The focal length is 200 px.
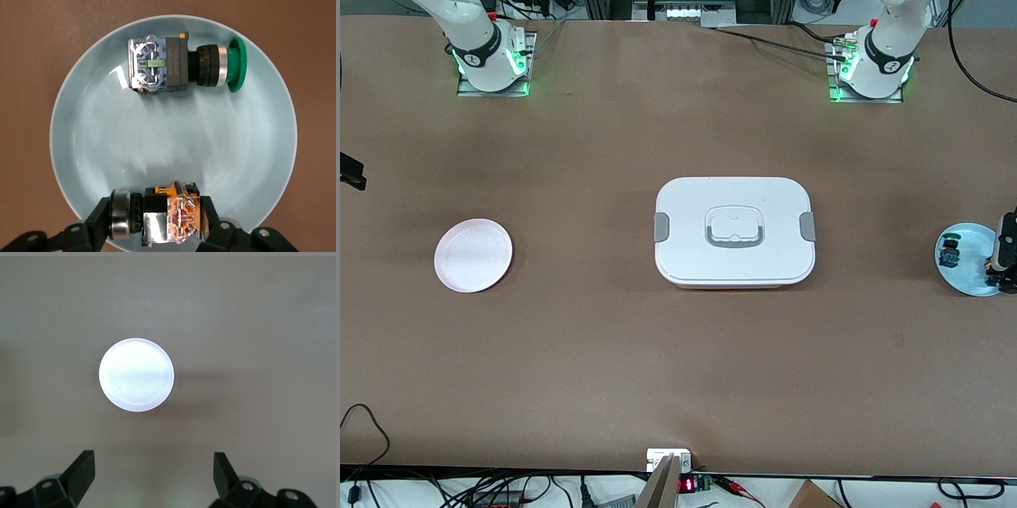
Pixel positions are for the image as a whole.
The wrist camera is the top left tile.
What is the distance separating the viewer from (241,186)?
0.577 feet

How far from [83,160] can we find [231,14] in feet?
0.55

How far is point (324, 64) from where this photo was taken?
169 mm

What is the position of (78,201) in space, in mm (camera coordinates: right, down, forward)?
(-70, 56, 156)

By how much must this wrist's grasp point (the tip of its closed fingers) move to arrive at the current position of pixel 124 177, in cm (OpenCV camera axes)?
(-2.8, -2.1, 0.6)

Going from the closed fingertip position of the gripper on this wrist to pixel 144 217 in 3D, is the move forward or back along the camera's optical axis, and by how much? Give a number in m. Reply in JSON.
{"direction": "back", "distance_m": 0.029}

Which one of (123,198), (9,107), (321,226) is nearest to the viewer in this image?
(123,198)

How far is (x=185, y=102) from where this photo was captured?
0.545 ft

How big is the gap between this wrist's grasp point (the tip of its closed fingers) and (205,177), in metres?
0.05

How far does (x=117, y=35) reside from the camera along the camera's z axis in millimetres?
142

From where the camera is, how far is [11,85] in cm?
16.0

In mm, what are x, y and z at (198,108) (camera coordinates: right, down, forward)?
(24, -16, 167)

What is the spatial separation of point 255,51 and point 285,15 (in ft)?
0.17

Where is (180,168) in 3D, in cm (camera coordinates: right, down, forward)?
(0.9, 3.4, 17.2)

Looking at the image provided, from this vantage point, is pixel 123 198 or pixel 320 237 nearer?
pixel 123 198

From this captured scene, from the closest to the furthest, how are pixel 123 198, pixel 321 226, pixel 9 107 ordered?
pixel 123 198 → pixel 9 107 → pixel 321 226

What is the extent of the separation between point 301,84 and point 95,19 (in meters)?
0.18

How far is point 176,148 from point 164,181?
0.098 feet

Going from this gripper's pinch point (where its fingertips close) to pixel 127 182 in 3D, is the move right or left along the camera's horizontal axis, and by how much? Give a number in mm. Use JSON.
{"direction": "left", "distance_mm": 25}

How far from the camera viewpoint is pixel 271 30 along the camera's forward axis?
6.48 inches

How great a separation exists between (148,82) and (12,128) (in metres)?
0.12

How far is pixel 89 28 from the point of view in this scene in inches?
6.23

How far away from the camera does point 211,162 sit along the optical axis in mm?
173

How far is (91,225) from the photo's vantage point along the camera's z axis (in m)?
0.12

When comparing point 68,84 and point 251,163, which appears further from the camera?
point 251,163

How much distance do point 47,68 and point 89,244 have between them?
0.14m

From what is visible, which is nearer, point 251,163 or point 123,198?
point 123,198
